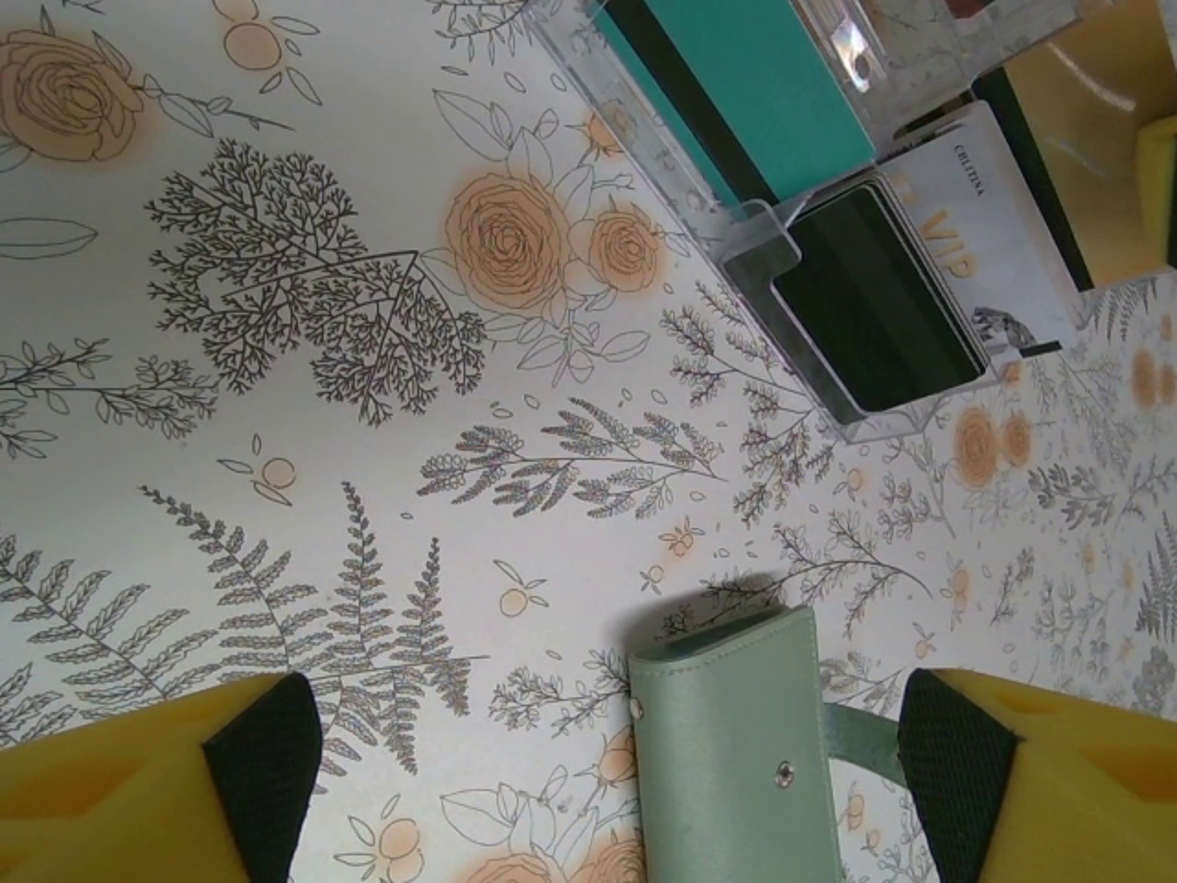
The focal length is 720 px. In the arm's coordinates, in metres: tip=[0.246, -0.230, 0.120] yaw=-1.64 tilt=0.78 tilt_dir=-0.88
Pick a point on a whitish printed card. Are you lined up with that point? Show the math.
Whitish printed card: at (1003, 241)
Spot straight below the gripper: (358, 601)
Error right in the image ~ 0.185 m
Error up in the image ~ 0.106 m
Image right, in the arm's axes = (cos(yaw), sin(yaw)) = (cos(-1.64), sin(-1.64)) = (-0.069, -0.998)
Image up, in the arm's axes = (-sin(yaw), cos(yaw)) = (0.998, -0.069)
Move = error right * image right + error up * image up = 0.185 * (-0.069, -0.998) + 0.106 * (0.998, -0.069) = (0.093, -0.192) m
Goal = tip + move = (0.246, -0.230) + (0.093, -0.192) = (0.339, -0.422) m
Length of the move = sqrt(0.093**2 + (-0.192)**2) = 0.213 m
Lined up (within 0.02 m)? 0.213 >= 0.02, so no
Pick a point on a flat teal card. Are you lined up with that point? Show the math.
Flat teal card: at (754, 76)
Spot straight below the gripper: (358, 601)
Error right in the image ~ 0.104 m
Error up in the image ~ 0.151 m
Image right, in the arm's axes = (cos(yaw), sin(yaw)) = (cos(-1.64), sin(-1.64)) = (-0.069, -0.998)
Image up, in the arm's axes = (-sin(yaw), cos(yaw)) = (0.998, -0.069)
Move = error right * image right + error up * image up = 0.104 * (-0.069, -0.998) + 0.151 * (0.998, -0.069) = (0.144, -0.114) m
Goal = tip + move = (0.246, -0.230) + (0.144, -0.114) = (0.390, -0.344) m
Length of the move = sqrt(0.144**2 + (-0.114)**2) = 0.184 m
Lined up (within 0.02 m)? 0.184 >= 0.02, so no
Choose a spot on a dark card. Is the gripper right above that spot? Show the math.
Dark card: at (881, 304)
Spot straight below the gripper: (358, 601)
Error right in the image ~ 0.161 m
Error up in the image ~ 0.088 m
Image right, in the arm's axes = (cos(yaw), sin(yaw)) = (cos(-1.64), sin(-1.64)) = (-0.069, -0.998)
Image up, in the arm's axes = (-sin(yaw), cos(yaw)) = (0.998, -0.069)
Move = error right * image right + error up * image up = 0.161 * (-0.069, -0.998) + 0.088 * (0.998, -0.069) = (0.077, -0.167) m
Goal = tip + move = (0.246, -0.230) + (0.077, -0.167) = (0.323, -0.397) m
Length of the move = sqrt(0.077**2 + (-0.167)**2) = 0.184 m
Lined up (within 0.02 m)? 0.184 >= 0.02, so no
